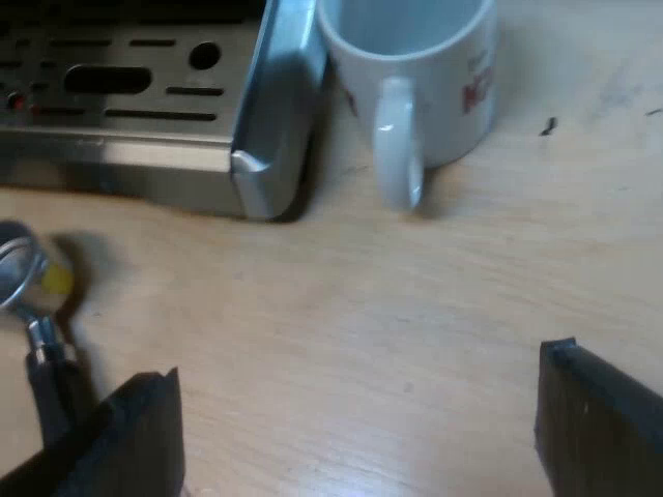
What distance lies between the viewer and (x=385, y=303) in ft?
1.09

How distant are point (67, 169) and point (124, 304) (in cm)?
8.2

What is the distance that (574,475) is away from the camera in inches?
3.73

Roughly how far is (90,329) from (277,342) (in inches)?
4.36

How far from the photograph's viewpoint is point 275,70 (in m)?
0.34

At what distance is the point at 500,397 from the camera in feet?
0.99

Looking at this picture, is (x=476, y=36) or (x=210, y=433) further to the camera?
(x=210, y=433)

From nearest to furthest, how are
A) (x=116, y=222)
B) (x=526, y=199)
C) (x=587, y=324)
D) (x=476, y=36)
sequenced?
1. (x=476, y=36)
2. (x=587, y=324)
3. (x=526, y=199)
4. (x=116, y=222)

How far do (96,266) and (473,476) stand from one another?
241 millimetres

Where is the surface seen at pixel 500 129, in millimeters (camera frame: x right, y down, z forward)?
(90, -73, 357)

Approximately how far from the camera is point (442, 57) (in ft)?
0.91

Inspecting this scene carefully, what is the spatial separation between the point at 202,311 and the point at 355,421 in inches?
4.17

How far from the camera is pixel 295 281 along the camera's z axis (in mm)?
347

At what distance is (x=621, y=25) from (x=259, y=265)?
9.82 inches

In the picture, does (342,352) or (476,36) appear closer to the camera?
(476,36)

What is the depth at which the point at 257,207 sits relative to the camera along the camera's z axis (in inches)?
13.59

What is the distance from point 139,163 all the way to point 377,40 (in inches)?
5.71

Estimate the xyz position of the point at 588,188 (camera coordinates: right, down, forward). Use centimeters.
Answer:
(12.9, -3.7, 33.3)

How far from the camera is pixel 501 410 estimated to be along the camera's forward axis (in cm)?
30.0

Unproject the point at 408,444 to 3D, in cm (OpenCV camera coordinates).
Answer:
(3.2, 8.8, 30.4)

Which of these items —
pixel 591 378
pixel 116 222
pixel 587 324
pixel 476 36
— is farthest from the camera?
pixel 116 222

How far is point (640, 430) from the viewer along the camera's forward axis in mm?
77

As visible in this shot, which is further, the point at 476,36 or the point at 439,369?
the point at 439,369
